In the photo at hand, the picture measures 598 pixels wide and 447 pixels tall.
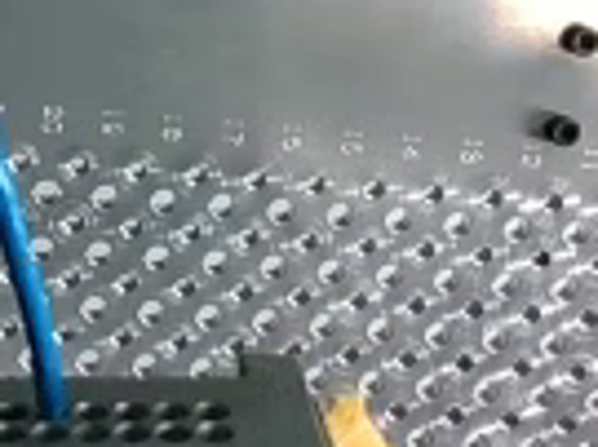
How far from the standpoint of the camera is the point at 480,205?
467 millimetres

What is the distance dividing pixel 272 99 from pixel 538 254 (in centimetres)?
10.8

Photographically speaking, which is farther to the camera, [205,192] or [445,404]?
[445,404]

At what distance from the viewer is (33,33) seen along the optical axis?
1.392ft

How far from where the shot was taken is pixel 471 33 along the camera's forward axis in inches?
17.69

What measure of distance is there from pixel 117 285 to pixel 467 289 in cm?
12.0

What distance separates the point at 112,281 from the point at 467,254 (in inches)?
4.76

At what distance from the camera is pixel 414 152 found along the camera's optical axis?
0.458 metres

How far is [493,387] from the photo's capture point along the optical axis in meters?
0.488

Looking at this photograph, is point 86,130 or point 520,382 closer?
point 86,130

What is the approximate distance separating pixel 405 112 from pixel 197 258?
84mm

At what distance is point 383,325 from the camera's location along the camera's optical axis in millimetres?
475

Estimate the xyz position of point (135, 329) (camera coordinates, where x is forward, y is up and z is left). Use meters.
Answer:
(0.459, -0.037, 0.056)

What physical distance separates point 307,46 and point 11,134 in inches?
3.98

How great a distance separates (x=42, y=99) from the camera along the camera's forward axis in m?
0.431

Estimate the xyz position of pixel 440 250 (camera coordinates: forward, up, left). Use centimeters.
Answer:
(46.9, -0.9, -4.7)

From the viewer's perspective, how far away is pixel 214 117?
1.452ft

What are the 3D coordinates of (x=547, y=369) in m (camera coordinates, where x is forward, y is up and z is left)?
(0.489, -0.051, -0.085)

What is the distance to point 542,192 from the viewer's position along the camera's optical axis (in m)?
0.470

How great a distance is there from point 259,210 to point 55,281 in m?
0.073
